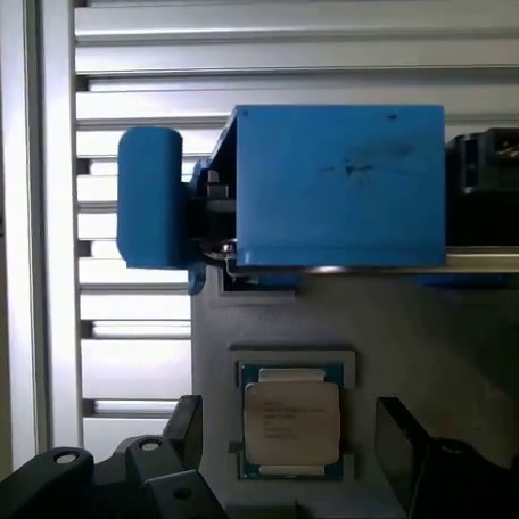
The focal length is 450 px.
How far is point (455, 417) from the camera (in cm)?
20.7
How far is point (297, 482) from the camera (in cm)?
20.9
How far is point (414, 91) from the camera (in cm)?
20.8
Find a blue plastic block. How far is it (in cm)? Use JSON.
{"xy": [151, 190], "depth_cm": 4.9}
